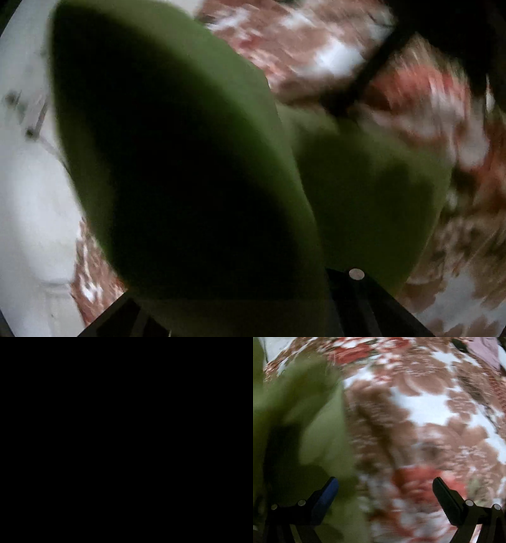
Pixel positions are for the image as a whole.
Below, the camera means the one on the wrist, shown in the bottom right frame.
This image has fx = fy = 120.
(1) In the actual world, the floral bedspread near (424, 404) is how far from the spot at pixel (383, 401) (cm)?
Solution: 7.7
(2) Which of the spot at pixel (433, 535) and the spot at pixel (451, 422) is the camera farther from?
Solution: spot at pixel (451, 422)
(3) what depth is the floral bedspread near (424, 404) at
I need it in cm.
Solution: 20.1
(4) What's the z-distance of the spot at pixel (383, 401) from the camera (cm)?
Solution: 20.5
